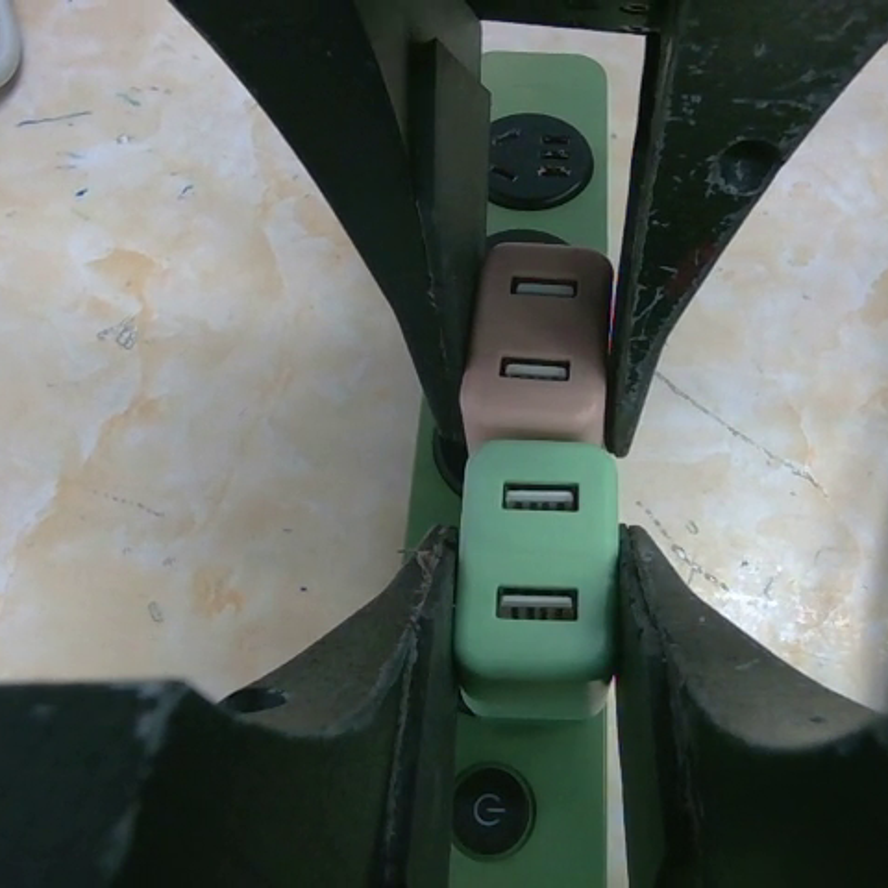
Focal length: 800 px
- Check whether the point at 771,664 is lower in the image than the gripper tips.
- yes
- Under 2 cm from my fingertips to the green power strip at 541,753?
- no
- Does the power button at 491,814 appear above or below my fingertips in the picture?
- below
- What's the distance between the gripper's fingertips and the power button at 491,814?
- around 52 mm
